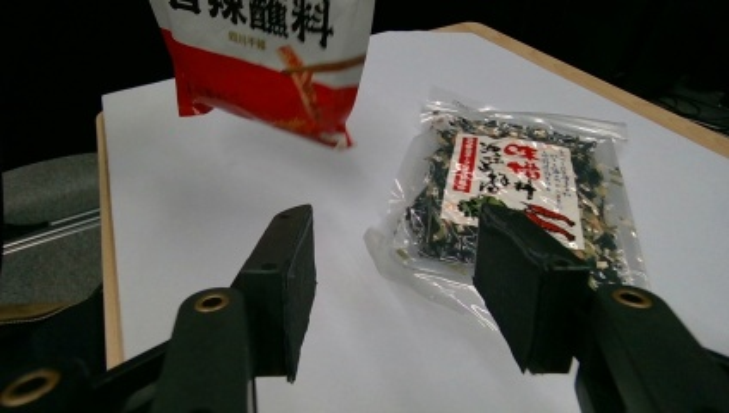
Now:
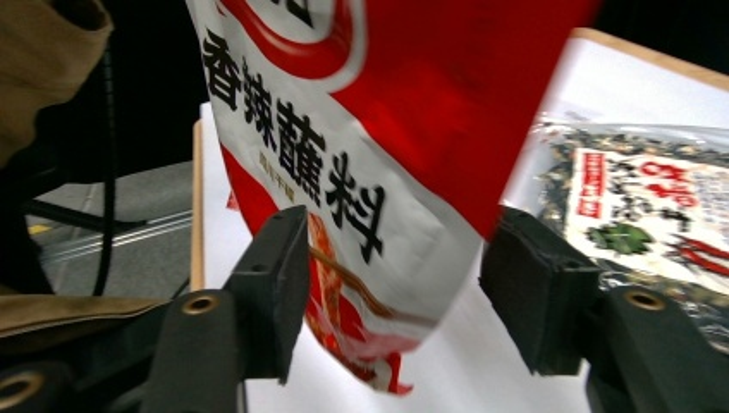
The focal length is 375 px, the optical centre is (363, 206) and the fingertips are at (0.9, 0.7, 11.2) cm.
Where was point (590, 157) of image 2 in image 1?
[467, 141]
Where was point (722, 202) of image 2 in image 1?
[559, 174]
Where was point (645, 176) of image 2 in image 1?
[507, 156]
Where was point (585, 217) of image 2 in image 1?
[458, 192]
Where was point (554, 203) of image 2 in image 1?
[435, 182]
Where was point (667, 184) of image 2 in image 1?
[522, 162]
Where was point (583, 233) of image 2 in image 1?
[456, 205]
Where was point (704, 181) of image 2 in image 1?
[548, 158]
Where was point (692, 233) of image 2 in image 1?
[534, 200]
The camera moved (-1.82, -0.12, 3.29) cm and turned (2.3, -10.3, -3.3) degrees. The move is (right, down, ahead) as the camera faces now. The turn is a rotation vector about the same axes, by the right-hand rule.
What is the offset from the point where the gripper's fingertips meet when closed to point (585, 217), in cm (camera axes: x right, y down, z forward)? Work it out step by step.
Same point in image 1: (458, 192)
Lens distortion: small
Without the rotation = (458, 192) rotated by (-2.3, 10.3, 3.3) degrees = (534, 215)
Disparity in x = 534 - 585 = -51 px
Pixels from centre = 534 - 363 = 171 px
Depth = (focal length * move right - pixels from centre * move ahead) / disparity = (375 * (-1.82) - 171 * 3.29) / (-51) = (-682.5 - 562.59) / (-51) = -1245.09 / (-51) = 24.4 cm
Right of the camera = (x - centre x) * depth / focal length = (585 - 363) * 24.4 / 375 = 14.4 cm
Down from the camera = (y - centre y) * depth / focal length = (217 - 206) * 24.4 / 375 = 0.7 cm
Offset = (right, down, depth) - fingertips = (14.4, 0.7, 24.4) - (0.9, 0.7, 11.2) = (13.5, 0.0, 13.2) cm
Would closing now pinch that exact spot? no
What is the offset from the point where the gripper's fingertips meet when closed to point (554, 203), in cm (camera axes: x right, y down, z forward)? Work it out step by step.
Same point in image 1: (435, 182)
Lens distortion: small
Without the rotation = (435, 182) rotated by (-2.3, 10.3, 3.3) degrees = (509, 203)
Disparity in x = 509 - 554 = -45 px
Pixels from centre = 509 - 363 = 146 px
Depth = (focal length * move right - pixels from centre * move ahead) / disparity = (375 * (-1.82) - 146 * 3.29) / (-45) = (-682.5 - 480.34) / (-45) = -1162.84 / (-45) = 25.8 cm
Right of the camera = (x - centre x) * depth / focal length = (554 - 363) * 25.8 / 375 = 13.1 cm
Down from the camera = (y - centre y) * depth / focal length = (203 - 206) * 25.8 / 375 = -0.2 cm
Offset = (right, down, depth) - fingertips = (13.1, -0.2, 25.8) - (0.9, 0.7, 11.2) = (12.2, -0.9, 14.6) cm
Would closing now pinch that exact spot? no
